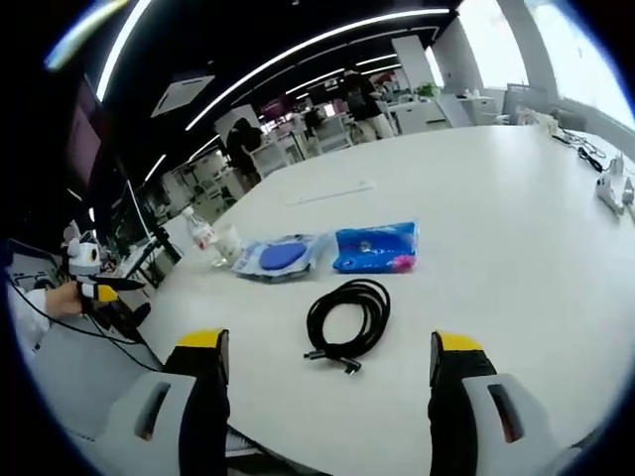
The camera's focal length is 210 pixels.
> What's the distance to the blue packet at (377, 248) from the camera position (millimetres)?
326
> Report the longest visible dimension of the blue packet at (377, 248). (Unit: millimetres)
126
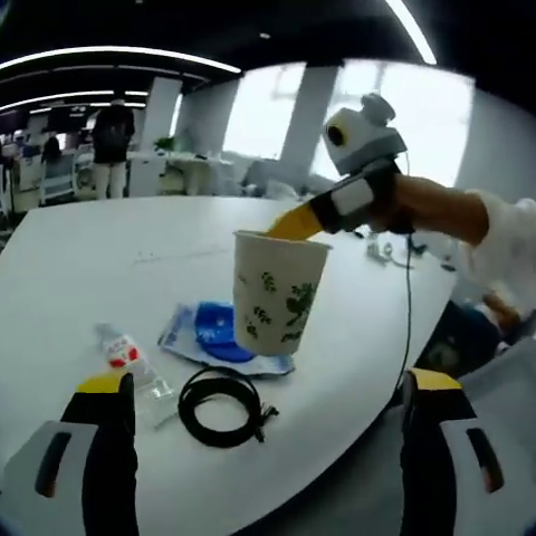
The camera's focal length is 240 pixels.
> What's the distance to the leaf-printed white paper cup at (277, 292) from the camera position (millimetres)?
146
